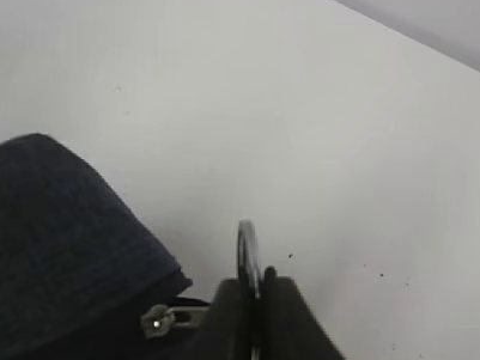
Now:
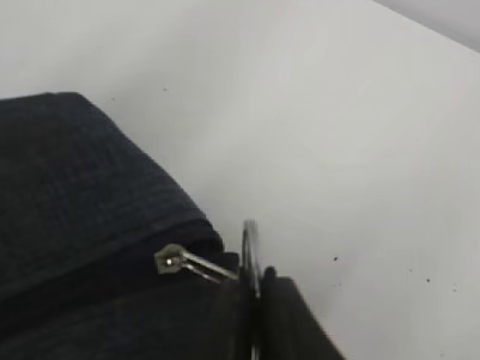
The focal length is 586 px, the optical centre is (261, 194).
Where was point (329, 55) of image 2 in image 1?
[283, 50]
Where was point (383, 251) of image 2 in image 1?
[333, 245]
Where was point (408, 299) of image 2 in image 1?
[357, 293]
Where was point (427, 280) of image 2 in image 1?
[376, 273]
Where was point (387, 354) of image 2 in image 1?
hidden
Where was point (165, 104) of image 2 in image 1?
[115, 100]
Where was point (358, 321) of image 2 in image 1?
hidden
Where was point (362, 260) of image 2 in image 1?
[311, 254]
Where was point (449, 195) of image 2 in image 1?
[399, 189]
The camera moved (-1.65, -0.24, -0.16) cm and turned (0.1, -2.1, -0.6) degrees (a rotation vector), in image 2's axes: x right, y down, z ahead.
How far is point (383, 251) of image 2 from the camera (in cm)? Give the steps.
In image 1: (333, 245)
Lens distortion: small
Corrected for the turn = (333, 245) rotated by (-0.1, 2.1, 0.6) degrees = (354, 247)
Shift in x = 354 - 383 = -29 px
Pixels from centre = 354 - 261 = 93 px
Depth = (focal length * move right - pixels from centre * move ahead) / shift = (586 * (-1.65) - 93 * (-0.16)) / (-29) = (-966.9 - (-14.88)) / (-29) = -952.02 / (-29) = 32.8 cm
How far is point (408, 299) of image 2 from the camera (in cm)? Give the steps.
In image 1: (357, 293)
Lens distortion: small
Corrected for the turn = (357, 293) rotated by (-0.1, 2.1, 0.6) degrees = (378, 296)
Shift in x = 378 - 408 = -30 px
Pixels from centre = 378 - 261 = 117 px
Depth = (focal length * move right - pixels from centre * move ahead) / shift = (586 * (-1.65) - 117 * (-0.16)) / (-30) = (-966.9 - (-18.72)) / (-30) = -948.18 / (-30) = 31.6 cm
